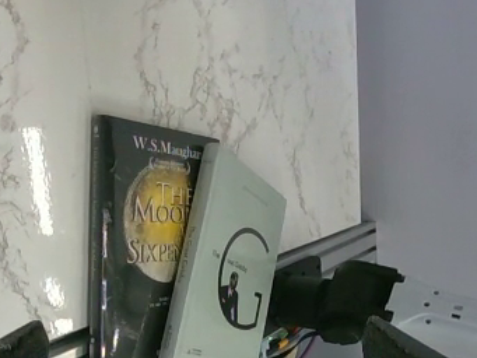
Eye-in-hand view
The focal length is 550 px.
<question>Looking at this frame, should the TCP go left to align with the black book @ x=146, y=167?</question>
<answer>yes</answer>
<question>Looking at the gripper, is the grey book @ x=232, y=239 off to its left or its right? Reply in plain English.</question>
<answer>In this image, the grey book @ x=232, y=239 sits on the gripper's right.</answer>
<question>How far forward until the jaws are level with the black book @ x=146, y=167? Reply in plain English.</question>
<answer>The forward distance from the fingertips along the tool axis to the black book @ x=146, y=167 is 11.1 inches.</answer>
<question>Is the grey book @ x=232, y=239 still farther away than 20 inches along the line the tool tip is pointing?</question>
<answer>no</answer>
